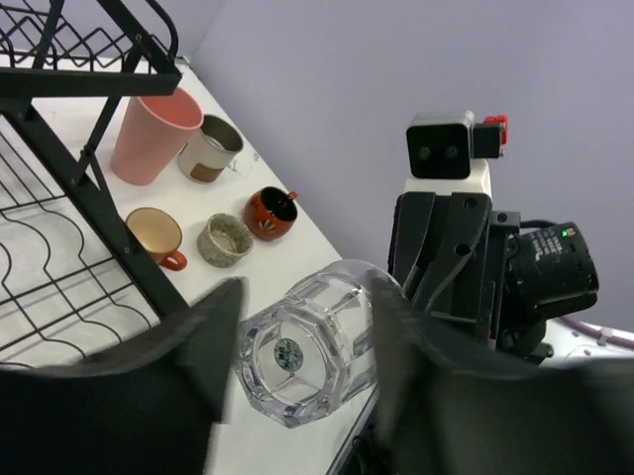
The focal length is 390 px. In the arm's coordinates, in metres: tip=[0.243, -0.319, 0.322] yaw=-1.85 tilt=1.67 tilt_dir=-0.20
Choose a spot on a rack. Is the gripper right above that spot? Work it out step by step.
Rack: at (82, 287)
Where the gripper would land: (301, 304)
Gap right in the picture ≈ -0.076 m
Gap up in the picture ≈ 0.179 m
Picture right, in the arm's axes = (cos(yaw), sin(yaw)) = (cos(-1.85), sin(-1.85)) = (-0.276, -0.961)
Picture up, in the arm's axes = (-sin(yaw), cos(yaw)) = (0.961, -0.276)
Move = gap right × picture right + gap up × picture up = -0.076 × (-0.276, -0.961) + 0.179 × (0.961, -0.276) = (0.193, 0.024) m
Goal = tip + move = (0.243, -0.319) + (0.193, 0.024) = (0.436, -0.295) m
Length of the move = √(0.193² + 0.024²) = 0.194 m
Lined up (within 0.02 m)? 0.194 ≥ 0.02, so no
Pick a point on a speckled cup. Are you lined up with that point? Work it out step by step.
Speckled cup: at (225, 239)
Where the gripper would land: (301, 304)
Gap right in the picture ≈ 0.054 m, after correcting for the viewing angle (in raw pixels, the point is left of the landing spot)
Gap up in the picture ≈ 0.330 m
Picture right, in the arm's axes = (cos(yaw), sin(yaw)) = (cos(-1.85), sin(-1.85)) = (-0.276, -0.961)
Picture up, in the arm's axes = (-sin(yaw), cos(yaw)) = (0.961, -0.276)
Move = gap right × picture right + gap up × picture up = 0.054 × (-0.276, -0.961) + 0.330 × (0.961, -0.276) = (0.302, -0.143) m
Goal = tip + move = (0.243, -0.319) + (0.302, -0.143) = (0.545, -0.462) m
Length of the move = √(0.302² + (-0.143)²) = 0.334 m
Lined up (within 0.02 m)? 0.334 ≥ 0.02, so no
